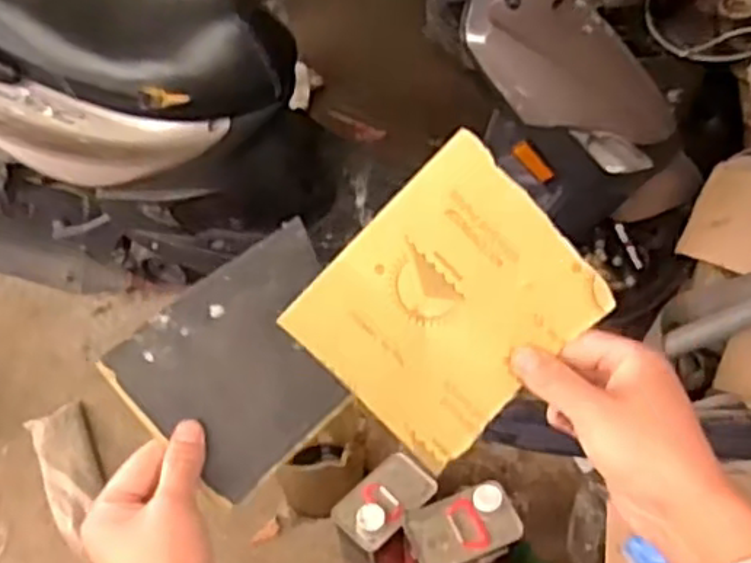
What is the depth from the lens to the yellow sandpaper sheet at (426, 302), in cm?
42.7
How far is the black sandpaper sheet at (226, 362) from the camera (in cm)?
48.3
